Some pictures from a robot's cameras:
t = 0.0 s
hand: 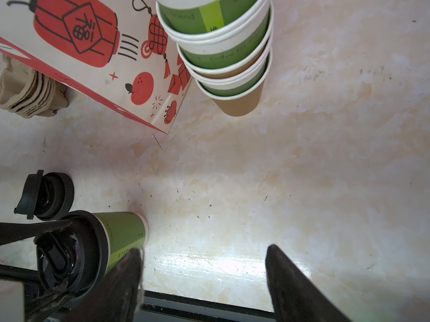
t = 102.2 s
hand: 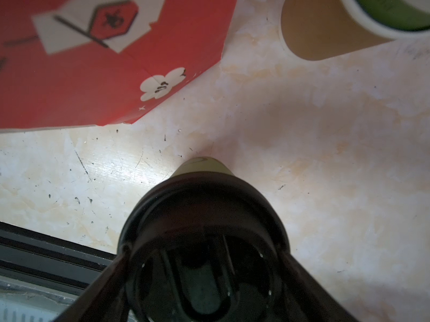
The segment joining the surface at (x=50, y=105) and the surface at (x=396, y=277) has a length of 0.371 metres.
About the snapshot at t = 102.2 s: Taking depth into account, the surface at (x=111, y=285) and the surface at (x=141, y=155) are 0.139 metres apart.
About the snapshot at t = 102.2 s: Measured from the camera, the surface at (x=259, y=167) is 0.201 metres away.
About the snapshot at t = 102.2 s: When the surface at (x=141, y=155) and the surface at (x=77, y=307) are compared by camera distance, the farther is the surface at (x=141, y=155).
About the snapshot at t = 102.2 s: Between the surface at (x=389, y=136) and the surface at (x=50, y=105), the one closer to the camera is the surface at (x=50, y=105).
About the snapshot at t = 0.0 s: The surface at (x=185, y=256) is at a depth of 0.279 metres.
